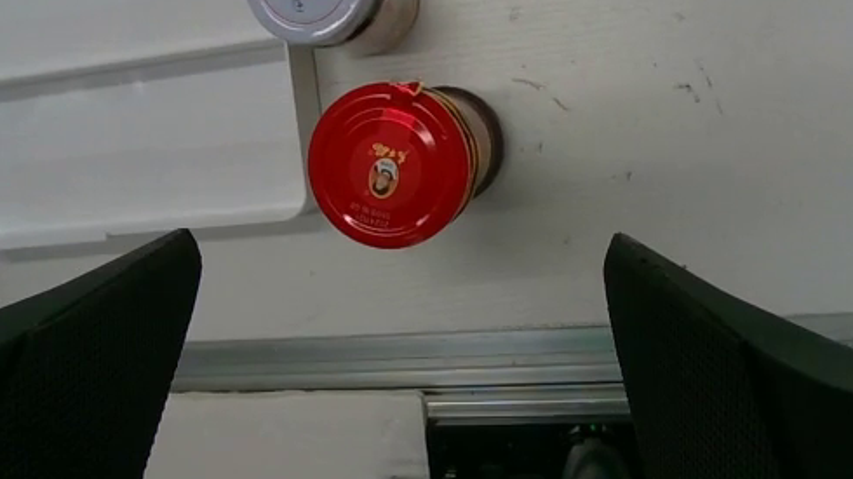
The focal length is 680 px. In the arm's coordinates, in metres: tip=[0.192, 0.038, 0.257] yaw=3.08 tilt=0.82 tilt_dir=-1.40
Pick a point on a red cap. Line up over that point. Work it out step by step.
Red cap: pixel (390, 154)
Spot straight below the gripper: (521, 160)
Error right in the image ≈ -0.036 m
Error up in the image ≈ 0.012 m
Image right, in the arm's axes = (cos(yaw), sin(yaw)) = (cos(3.08), sin(3.08)) = (-0.998, 0.062)
Image up, in the arm's axes = (-sin(yaw), cos(yaw)) = (-0.062, -0.998)
Move = error right · image right + error up · image up = -0.036 · (-0.998, 0.062) + 0.012 · (-0.062, -0.998) = (0.035, -0.014) m
Target = tip + move = (0.192, 0.038) + (0.035, -0.014) = (0.227, 0.024) m
Distance to move = √(0.035² + (-0.014)²) = 0.038 m
Lined up to begin with (within 0.02 m)? 0.038 ≥ 0.02, so no
